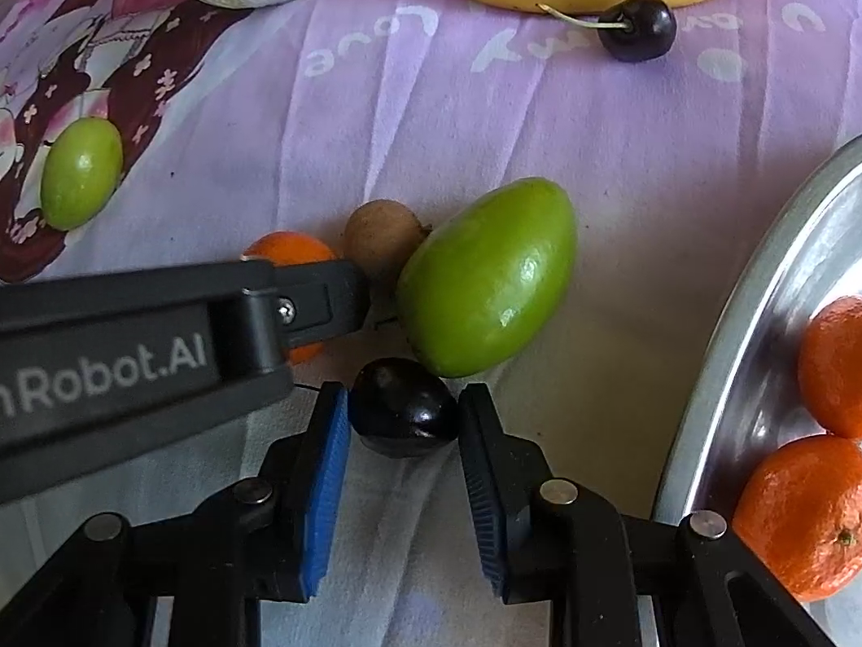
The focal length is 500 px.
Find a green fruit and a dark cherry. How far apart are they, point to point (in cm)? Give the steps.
Green fruit: at (486, 280), depth ~ 10.9 cm
Dark cherry: at (400, 409), depth ~ 11.2 cm
Difference across the image ~ 3.5 cm
Depth difference = 11.2 - 10.9 = 0.3 cm
Straight-line distance = sqrt(difference across the image**2 + depth difference**2) = sqrt(3.5**2 + 0.3**2) = 3.5 cm
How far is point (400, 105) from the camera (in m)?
0.165
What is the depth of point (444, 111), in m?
0.159
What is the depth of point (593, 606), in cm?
5.0
